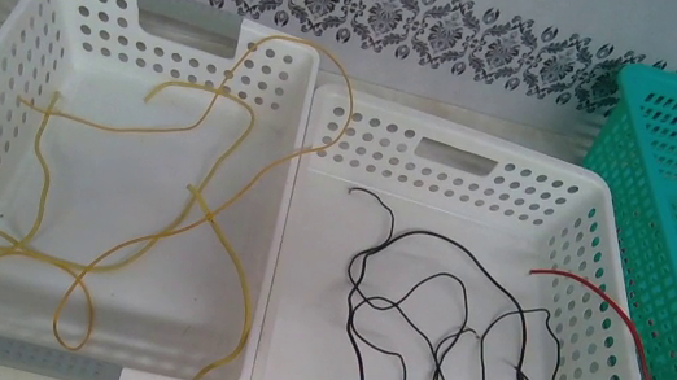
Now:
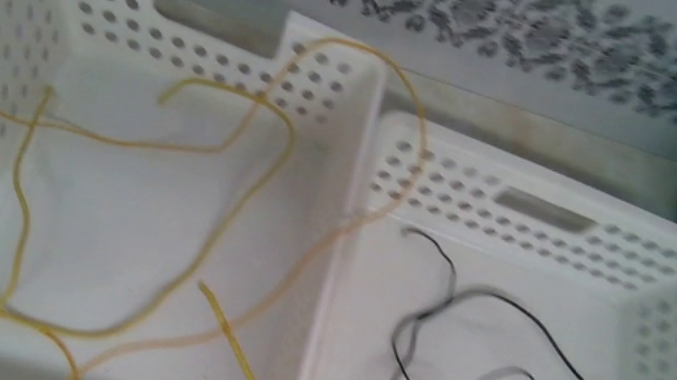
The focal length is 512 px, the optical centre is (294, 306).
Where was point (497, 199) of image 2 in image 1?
[417, 151]
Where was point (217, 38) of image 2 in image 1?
[189, 46]
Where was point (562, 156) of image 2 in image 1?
hidden
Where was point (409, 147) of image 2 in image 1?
[342, 111]
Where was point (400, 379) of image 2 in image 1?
[356, 297]
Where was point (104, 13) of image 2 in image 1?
[100, 33]
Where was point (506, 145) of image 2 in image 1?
hidden
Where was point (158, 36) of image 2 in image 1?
[143, 48]
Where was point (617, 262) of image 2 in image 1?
[522, 199]
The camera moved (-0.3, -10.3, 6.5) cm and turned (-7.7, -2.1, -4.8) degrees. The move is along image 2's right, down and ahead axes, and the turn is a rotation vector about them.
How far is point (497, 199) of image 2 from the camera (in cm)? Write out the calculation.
Match in image 1: (417, 151)
Lens distortion: small
Corrected for the turn = (417, 151) rotated by (7.7, 2.1, 4.8) degrees = (460, 83)
Disparity in y = 83 - 199 = -116 px
Pixels from centre = 83 - 306 = -223 px
Depth = (focal length * move down - pixels from centre * move ahead) / disparity = (512 * (-10.3) - (-223) * 6.5) / (-116) = (-5273.6 - (-1449.5)) / (-116) = -3824.1 / (-116) = 33.0 cm
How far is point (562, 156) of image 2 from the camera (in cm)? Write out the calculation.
Match in image 1: hidden, so can't triangulate
Depth by eye ≈ 42.8 cm
